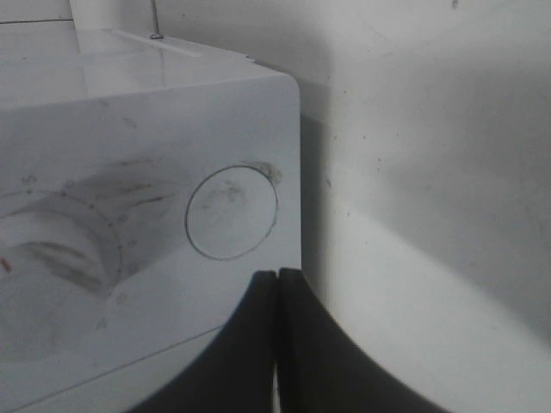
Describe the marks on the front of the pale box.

The pale front has dark smudges and scuffs scattered across it.

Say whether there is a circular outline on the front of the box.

Yes, there is.

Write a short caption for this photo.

A black gripper tip points toward a scuffed, pale box with round features on its front.

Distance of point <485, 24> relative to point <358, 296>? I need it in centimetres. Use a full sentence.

The straight-line distance between point <358, 296> and point <485, 24> is 11.2 cm.

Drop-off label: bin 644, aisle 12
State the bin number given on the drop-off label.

Bin 644

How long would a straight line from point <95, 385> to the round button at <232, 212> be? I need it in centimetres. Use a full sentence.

Point <95, 385> and the round button at <232, 212> are 7.6 cm apart.

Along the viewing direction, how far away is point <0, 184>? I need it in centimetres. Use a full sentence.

The distance between the lens and point <0, 184> is 11.5 cm.

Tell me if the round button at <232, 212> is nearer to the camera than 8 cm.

no

